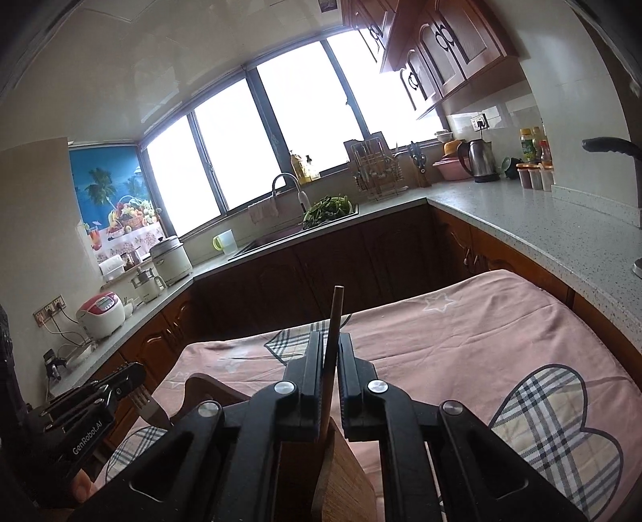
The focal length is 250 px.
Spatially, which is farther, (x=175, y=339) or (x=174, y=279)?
(x=174, y=279)

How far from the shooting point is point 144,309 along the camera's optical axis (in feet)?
3.68

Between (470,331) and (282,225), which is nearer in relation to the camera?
(470,331)

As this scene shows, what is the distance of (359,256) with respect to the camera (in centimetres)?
122.0

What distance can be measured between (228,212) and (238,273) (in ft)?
2.91

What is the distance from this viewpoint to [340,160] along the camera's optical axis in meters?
1.72

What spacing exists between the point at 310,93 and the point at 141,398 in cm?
208.0

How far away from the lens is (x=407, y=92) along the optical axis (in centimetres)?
126.7

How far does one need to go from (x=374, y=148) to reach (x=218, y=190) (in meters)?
1.35

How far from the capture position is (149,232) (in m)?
1.82

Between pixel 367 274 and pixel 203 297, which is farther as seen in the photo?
pixel 203 297

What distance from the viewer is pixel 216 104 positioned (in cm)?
162.5

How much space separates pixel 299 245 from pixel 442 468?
121.2cm

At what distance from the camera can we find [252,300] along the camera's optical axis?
1.39 m

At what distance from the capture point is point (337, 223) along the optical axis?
1182 mm

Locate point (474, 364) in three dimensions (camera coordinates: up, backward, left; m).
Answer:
(-0.112, -0.255, -0.185)

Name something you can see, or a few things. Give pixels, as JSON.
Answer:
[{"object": "metal fork", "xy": [149, 405]}, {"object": "thin wooden stick", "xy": [336, 308]}]

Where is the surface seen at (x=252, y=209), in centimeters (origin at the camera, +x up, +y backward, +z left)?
(49.2, -174.3, 55.2)
